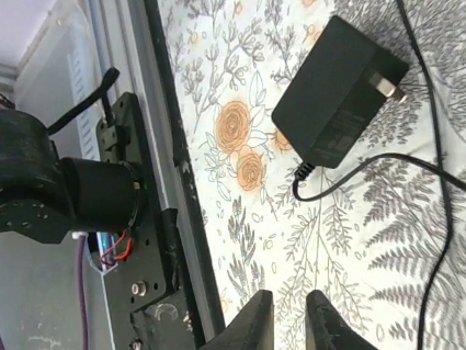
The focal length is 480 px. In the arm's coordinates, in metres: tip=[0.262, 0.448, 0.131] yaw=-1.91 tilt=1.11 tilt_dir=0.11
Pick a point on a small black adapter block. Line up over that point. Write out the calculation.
Small black adapter block: pixel (350, 75)
Where the gripper would land: (453, 286)
Error right in the image ~ -0.037 m
Error up in the image ~ 0.112 m
Image right, in the arm's axes = (cos(yaw), sin(yaw)) = (cos(-1.91), sin(-1.91)) = (-0.333, -0.943)
Image up, in the arm's axes = (-sin(yaw), cos(yaw)) = (0.943, -0.333)
Move = error right * image right + error up * image up = -0.037 * (-0.333, -0.943) + 0.112 * (0.943, -0.333) = (0.118, -0.002) m
Target = tip + move = (0.262, 0.448) + (0.118, -0.002) = (0.380, 0.446) m
Length of the move = sqrt(0.118**2 + (-0.002)**2) = 0.118 m
Already lined up (within 0.02 m)? 0.118 >= 0.02, so no
